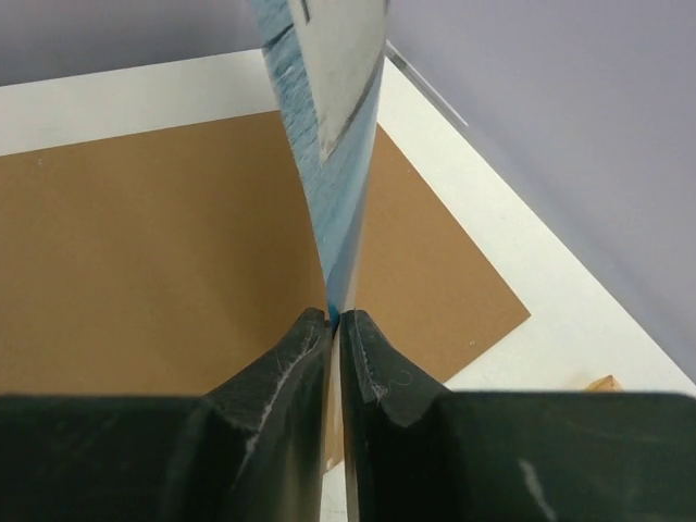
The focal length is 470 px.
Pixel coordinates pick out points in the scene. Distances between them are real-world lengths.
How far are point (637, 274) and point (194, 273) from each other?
0.497 meters

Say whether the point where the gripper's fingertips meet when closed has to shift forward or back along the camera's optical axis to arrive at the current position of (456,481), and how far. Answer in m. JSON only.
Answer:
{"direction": "back", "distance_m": 0.117}

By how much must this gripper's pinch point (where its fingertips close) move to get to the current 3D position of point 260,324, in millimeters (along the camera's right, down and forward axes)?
(-59, 28, 192)

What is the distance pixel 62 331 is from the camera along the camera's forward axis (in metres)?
0.288

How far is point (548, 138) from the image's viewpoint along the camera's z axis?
567mm

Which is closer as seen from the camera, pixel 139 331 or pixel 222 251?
pixel 139 331

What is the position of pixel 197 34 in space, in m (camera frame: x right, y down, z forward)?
(-0.159, -0.240, 0.493)

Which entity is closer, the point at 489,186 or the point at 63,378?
the point at 63,378

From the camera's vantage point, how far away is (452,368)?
390mm

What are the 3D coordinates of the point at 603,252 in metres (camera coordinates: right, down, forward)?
(0.306, -0.010, 0.567)

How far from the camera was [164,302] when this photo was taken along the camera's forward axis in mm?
323

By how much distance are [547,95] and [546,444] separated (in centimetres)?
59.5

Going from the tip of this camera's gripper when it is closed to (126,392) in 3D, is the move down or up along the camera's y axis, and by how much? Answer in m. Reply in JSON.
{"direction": "down", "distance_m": 0.061}

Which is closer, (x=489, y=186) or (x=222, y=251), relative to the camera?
(x=222, y=251)

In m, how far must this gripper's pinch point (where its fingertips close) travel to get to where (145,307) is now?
0.214

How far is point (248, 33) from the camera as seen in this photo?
530 mm

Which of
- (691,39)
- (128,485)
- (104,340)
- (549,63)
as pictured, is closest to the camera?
(128,485)

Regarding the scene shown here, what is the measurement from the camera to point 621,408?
0.033 m

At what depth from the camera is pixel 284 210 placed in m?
0.408

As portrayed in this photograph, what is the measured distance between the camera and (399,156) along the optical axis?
20.30 inches

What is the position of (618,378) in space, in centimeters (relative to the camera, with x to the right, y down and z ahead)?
(26.6, 11.6, 46.4)

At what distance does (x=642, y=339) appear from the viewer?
514 mm

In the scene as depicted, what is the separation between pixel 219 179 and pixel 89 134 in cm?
10.7

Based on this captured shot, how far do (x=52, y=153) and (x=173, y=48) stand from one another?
0.647 feet

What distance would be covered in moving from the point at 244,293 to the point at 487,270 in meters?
0.249

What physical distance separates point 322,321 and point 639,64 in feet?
1.645

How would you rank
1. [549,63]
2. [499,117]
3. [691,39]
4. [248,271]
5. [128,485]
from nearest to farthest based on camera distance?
[128,485] < [248,271] < [691,39] < [549,63] < [499,117]
